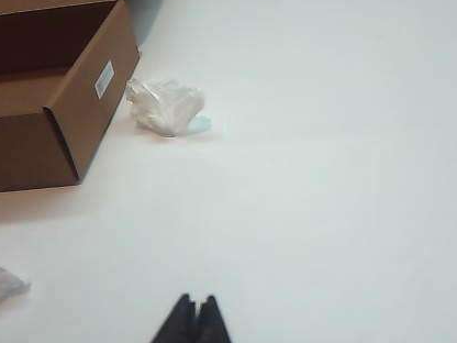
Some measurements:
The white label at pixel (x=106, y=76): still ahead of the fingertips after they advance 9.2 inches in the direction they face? Yes
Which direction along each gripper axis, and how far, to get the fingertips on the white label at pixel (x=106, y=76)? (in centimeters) left: 11.0, down: 9.8, forward: 29.8
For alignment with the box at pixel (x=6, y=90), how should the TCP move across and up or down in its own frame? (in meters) left: 0.225, down: 0.141
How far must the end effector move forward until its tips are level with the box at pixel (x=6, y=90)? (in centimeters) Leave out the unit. 35.3
